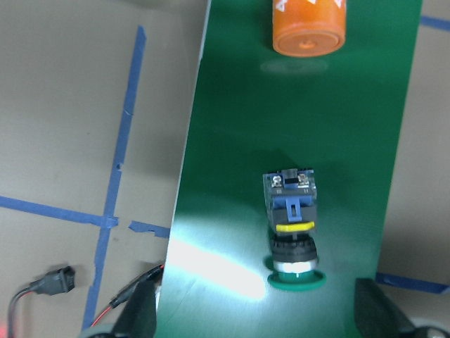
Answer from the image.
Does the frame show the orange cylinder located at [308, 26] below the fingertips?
No.
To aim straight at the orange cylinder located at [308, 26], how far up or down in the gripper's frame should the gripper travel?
Up by 140 millimetres.
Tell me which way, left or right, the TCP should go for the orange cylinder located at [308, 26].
Right.
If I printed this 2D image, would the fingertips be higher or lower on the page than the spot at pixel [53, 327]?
Higher.
